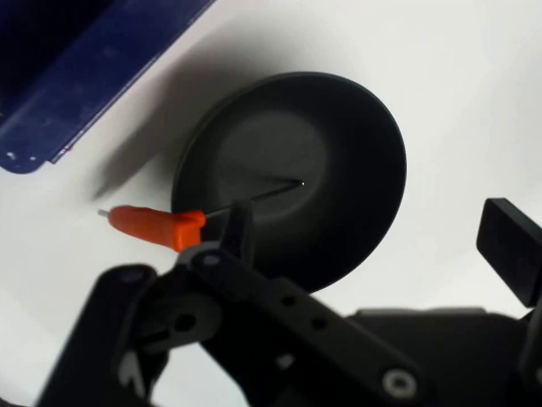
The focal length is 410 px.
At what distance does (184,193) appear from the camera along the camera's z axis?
0.945 feet

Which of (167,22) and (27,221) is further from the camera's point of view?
(27,221)

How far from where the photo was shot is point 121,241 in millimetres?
324

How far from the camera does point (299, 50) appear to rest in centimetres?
31.6

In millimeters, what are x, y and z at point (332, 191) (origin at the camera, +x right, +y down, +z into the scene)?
(53, -11, 355)

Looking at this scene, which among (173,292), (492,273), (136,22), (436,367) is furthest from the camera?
(492,273)

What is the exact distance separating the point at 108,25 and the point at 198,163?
0.108 m

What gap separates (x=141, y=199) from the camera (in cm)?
31.7

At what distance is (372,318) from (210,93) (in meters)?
0.248

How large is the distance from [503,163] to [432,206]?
10.3 cm

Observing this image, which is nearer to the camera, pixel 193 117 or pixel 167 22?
pixel 167 22

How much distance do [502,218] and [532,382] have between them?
8.4 centimetres

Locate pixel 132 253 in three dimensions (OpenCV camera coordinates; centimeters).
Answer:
(-10.7, 3.9, 33.1)

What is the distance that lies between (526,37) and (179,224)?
0.383m

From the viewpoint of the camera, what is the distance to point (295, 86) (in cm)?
28.2

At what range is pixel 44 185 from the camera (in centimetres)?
28.9

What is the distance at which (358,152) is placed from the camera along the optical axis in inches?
12.85

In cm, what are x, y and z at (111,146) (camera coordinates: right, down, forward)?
(-10.9, -3.9, 29.4)

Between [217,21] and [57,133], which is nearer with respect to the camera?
[57,133]

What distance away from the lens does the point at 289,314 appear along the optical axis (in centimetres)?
8.3

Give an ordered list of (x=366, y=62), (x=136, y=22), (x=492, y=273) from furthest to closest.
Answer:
(x=492, y=273)
(x=366, y=62)
(x=136, y=22)

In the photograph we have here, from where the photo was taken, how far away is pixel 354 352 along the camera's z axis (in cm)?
7.2

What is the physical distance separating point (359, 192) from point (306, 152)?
5.5 cm
